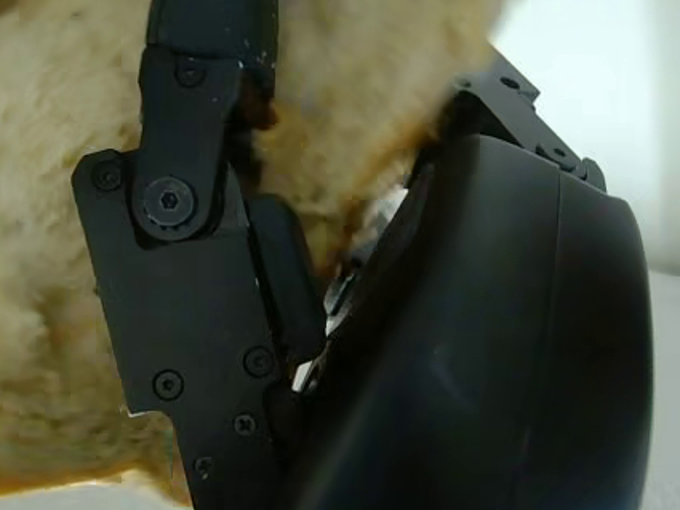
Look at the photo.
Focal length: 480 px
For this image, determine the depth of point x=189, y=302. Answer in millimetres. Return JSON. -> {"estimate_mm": 77}
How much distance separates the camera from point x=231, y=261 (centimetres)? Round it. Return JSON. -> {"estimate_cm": 8}
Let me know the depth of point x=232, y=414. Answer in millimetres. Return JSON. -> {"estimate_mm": 77}
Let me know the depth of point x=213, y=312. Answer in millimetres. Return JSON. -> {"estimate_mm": 77}
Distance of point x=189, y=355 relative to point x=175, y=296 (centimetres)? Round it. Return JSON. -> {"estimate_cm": 1}
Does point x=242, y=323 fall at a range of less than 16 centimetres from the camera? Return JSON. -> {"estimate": true}
